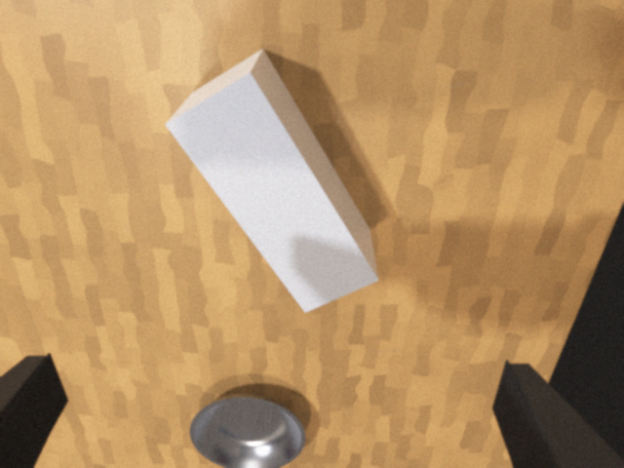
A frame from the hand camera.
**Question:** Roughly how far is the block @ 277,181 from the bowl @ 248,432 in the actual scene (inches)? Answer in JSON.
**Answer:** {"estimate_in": 8.7}

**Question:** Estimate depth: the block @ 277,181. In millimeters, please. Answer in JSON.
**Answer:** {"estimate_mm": 197}

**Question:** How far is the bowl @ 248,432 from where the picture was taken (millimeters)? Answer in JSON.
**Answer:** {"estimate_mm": 344}

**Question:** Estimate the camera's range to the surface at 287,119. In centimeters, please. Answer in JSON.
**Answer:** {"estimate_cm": 19.6}

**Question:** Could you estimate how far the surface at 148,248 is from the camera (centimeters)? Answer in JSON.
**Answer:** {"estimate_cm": 27.0}

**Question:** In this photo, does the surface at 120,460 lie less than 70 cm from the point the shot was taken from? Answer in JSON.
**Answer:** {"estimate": true}

